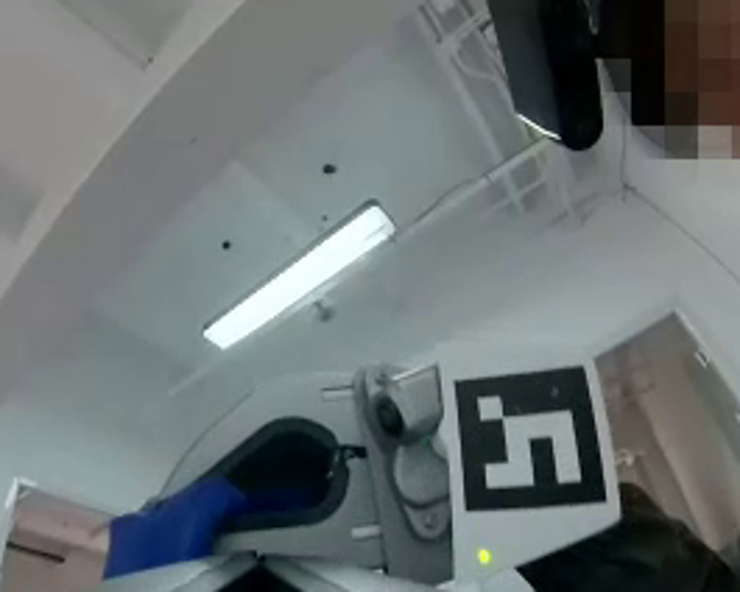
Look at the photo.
Query: For this image, determine the depth of point (615,305). In m, please.
Result: about 2.33 m
Query: For this image, determine the depth of point (339,196). In m, please.
Result: about 2.82 m
Query: For this image, determine the depth of point (428,118). In m, please.
Result: about 2.59 m
